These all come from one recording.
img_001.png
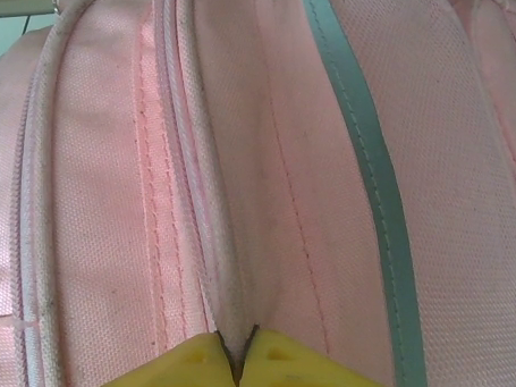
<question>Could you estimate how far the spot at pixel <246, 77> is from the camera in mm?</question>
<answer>Estimated at 126 mm.</answer>
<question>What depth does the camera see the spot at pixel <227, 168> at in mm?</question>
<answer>It's roughly 108 mm from the lens.</answer>
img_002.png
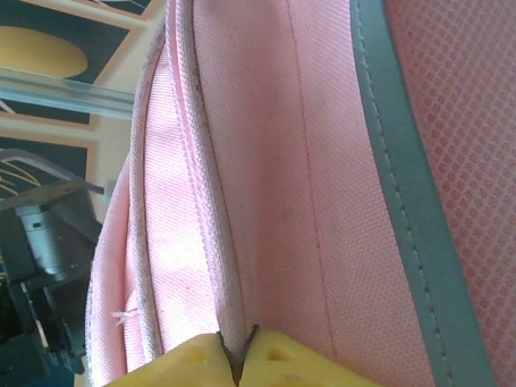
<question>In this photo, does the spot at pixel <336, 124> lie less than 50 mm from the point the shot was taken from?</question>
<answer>no</answer>
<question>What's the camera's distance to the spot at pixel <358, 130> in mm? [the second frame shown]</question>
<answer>The depth is 107 mm.</answer>
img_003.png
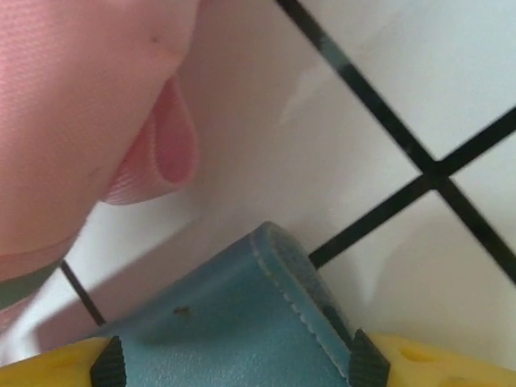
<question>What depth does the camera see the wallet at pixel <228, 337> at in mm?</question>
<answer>The camera is 101 mm from the wallet at pixel <228, 337>.</answer>
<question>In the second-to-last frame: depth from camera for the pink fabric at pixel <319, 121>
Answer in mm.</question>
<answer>115 mm from the camera.</answer>
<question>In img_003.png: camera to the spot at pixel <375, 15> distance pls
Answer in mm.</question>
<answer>The camera is 94 mm from the spot at pixel <375, 15>.</answer>
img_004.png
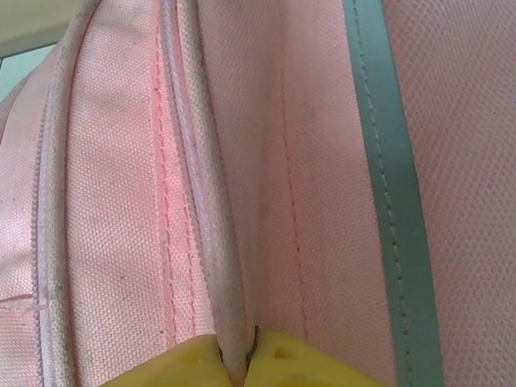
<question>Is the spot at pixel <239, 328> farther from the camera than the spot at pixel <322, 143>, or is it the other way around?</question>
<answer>Probably the spot at pixel <322, 143>.</answer>
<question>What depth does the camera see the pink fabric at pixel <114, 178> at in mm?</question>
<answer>Roughly 111 mm.</answer>
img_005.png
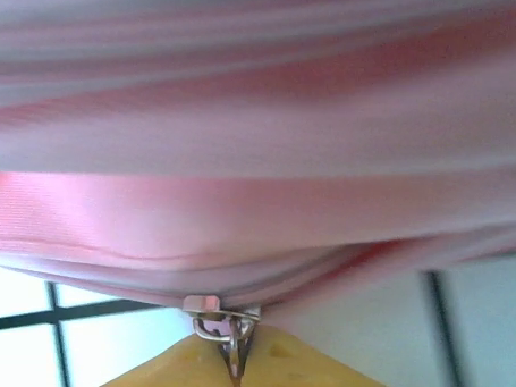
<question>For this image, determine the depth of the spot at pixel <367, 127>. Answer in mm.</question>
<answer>It's roughly 86 mm from the lens.</answer>
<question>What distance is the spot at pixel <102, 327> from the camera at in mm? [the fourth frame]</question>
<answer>Somewhere near 103 mm.</answer>
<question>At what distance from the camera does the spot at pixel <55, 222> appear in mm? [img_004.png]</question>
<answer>108 mm, roughly.</answer>
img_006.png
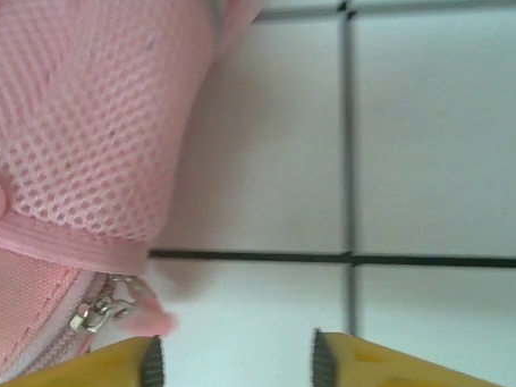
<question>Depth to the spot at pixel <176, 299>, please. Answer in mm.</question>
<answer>The depth is 168 mm.</answer>
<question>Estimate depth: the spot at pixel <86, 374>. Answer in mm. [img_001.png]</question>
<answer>Close to 108 mm.</answer>
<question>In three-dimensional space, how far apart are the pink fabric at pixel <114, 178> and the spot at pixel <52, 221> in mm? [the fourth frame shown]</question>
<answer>~19 mm</answer>
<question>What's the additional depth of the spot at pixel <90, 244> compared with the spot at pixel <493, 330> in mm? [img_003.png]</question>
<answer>36 mm farther.</answer>
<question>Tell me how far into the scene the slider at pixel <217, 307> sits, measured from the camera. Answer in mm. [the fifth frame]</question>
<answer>I'd estimate 99 mm.</answer>
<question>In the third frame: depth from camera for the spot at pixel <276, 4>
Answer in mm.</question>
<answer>It's roughly 101 mm from the lens.</answer>
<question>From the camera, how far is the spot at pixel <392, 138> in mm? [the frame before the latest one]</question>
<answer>Roughly 86 mm.</answer>
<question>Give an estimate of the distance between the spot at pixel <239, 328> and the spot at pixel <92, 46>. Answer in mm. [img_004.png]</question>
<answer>It comes to 90 mm.</answer>
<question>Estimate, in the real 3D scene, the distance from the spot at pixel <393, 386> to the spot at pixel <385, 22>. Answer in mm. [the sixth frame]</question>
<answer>That's roughly 150 mm.</answer>
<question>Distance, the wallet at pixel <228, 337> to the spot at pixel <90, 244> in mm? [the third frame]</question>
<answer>About 55 mm apart.</answer>
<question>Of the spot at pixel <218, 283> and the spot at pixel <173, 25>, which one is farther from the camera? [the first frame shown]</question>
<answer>That's the spot at pixel <173, 25>.</answer>
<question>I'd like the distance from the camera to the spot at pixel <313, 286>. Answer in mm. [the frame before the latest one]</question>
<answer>Approximately 102 mm.</answer>
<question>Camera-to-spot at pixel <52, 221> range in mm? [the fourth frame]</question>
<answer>Approximately 108 mm.</answer>
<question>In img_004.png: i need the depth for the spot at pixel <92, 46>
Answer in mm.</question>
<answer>Around 124 mm.</answer>
